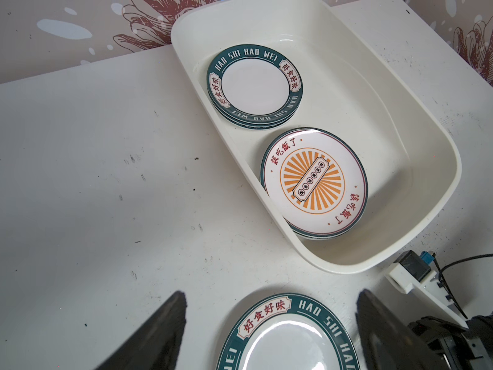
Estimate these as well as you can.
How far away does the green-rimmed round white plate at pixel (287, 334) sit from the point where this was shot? 10.8 in.
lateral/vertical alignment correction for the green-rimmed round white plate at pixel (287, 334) Right: 0.9 in, down: 8.1 in.
